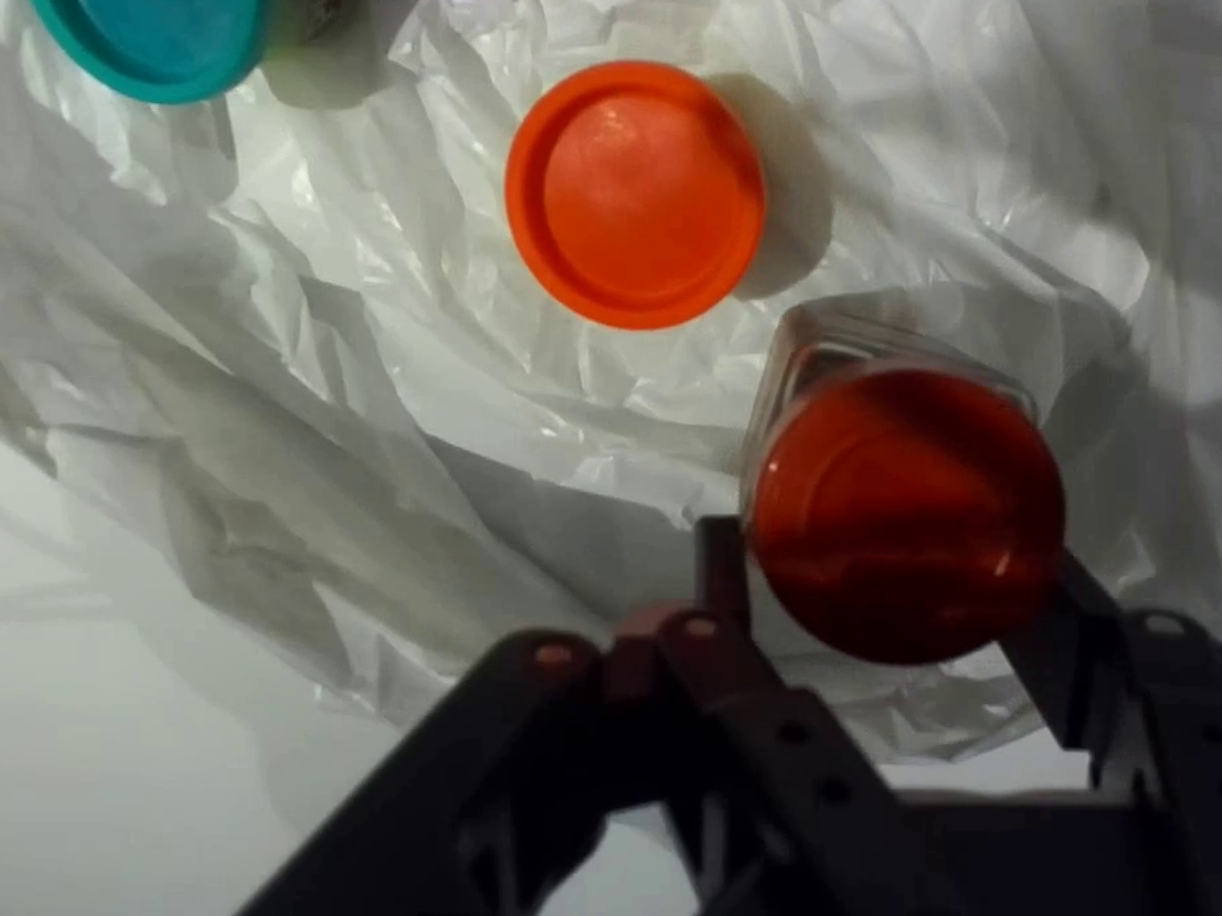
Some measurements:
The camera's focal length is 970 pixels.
- the red-orange-lidded tub at pixel (636, 200) grip opening: 5 cm
- the red-orange-lidded tub at pixel (636, 200) observed depth: 19 cm
- range the teal-lidded tub at pixel (164, 21) to the red-orange-lidded tub at pixel (636, 200): 10 cm
